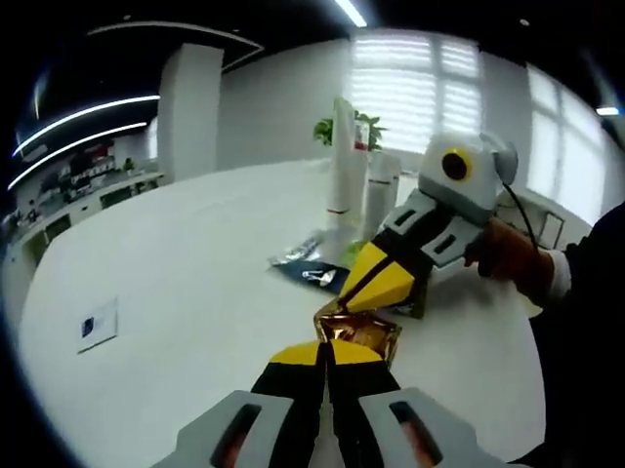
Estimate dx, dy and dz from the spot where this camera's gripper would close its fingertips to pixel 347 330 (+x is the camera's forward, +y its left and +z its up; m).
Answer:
(0.008, -0.019, -0.006)

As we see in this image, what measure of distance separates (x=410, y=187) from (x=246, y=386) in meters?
0.787

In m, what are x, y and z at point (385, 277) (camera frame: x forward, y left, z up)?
(0.133, -0.042, -0.021)

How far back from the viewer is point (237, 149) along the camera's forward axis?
9.874 ft

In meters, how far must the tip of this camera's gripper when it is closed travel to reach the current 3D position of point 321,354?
0.029

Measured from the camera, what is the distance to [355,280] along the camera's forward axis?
14.1 centimetres

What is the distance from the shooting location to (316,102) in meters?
2.191

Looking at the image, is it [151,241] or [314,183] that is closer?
[151,241]

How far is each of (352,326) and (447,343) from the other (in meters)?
0.080

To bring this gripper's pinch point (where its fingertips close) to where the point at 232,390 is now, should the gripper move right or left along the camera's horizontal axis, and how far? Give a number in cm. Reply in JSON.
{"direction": "left", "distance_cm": 5.1}

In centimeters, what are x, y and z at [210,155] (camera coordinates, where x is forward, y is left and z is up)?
(226.6, 148.6, 121.5)

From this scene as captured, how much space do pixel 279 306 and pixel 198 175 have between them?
2756 mm

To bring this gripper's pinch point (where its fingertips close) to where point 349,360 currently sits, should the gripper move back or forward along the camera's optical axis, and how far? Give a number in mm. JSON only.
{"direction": "back", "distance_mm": 43}

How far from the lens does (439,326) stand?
14.3 cm

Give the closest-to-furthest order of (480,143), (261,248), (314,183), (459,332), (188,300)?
(480,143)
(459,332)
(188,300)
(261,248)
(314,183)

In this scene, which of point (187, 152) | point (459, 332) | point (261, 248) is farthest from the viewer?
point (187, 152)

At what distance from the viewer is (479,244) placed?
0.136 metres

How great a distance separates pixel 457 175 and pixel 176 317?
256 mm

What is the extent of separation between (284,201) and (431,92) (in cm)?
238.1

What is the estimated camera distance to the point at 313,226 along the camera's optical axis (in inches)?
12.27

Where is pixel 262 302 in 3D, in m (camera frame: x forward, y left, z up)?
(0.164, 0.050, -0.047)

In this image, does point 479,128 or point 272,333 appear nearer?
point 272,333

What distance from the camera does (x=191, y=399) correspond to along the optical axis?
79 millimetres

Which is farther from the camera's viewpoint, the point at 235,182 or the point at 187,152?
the point at 187,152

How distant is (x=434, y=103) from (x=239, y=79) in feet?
9.928

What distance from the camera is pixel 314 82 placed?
206.4 cm

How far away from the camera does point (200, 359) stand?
107 millimetres
